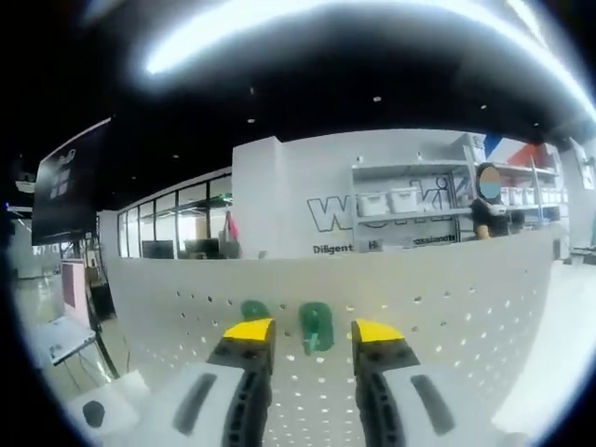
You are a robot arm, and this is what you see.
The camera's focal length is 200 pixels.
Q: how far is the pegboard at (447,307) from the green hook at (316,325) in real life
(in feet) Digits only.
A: 0.3
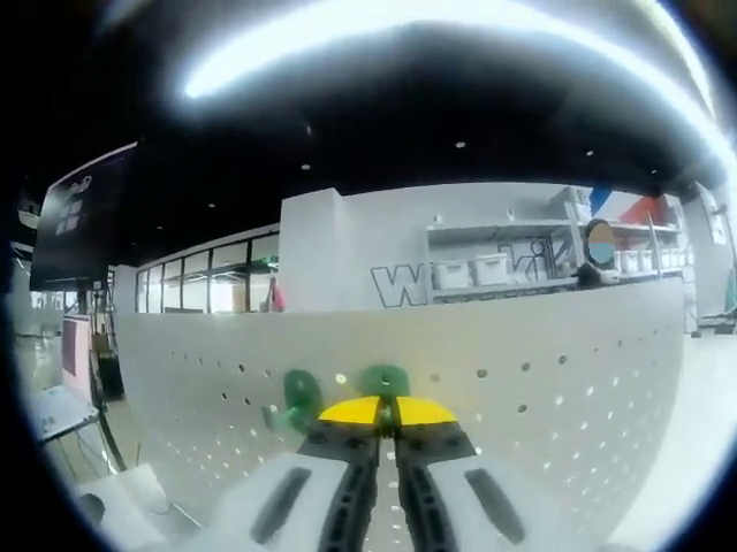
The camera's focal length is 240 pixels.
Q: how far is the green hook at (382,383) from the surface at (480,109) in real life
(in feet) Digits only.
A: 8.0
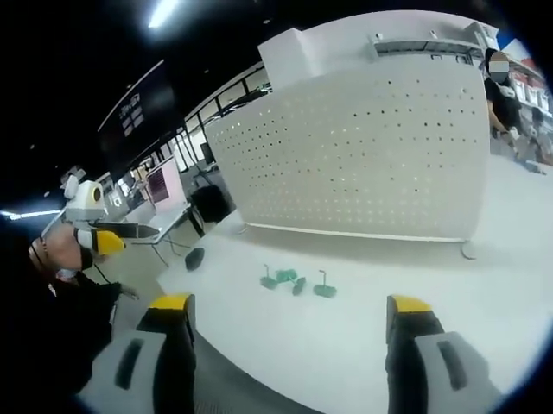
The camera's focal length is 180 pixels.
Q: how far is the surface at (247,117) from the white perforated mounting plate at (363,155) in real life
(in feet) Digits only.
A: 0.9
